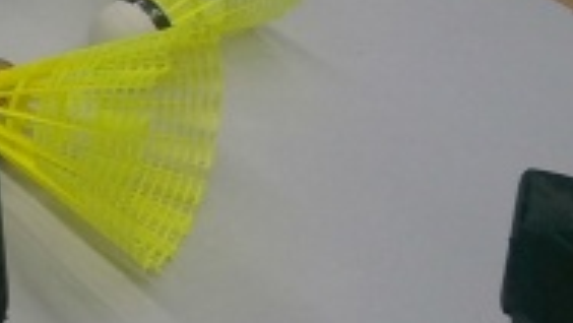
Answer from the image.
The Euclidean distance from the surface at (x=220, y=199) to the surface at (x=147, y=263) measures 4.0 cm.
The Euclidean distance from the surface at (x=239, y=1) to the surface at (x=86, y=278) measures 11.9 cm.
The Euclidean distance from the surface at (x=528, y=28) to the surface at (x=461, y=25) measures 4.7 cm.
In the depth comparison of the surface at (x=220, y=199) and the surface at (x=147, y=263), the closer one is the surface at (x=147, y=263).
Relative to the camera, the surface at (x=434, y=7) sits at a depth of 35.1 cm.
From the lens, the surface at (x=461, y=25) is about 34.5 cm away.
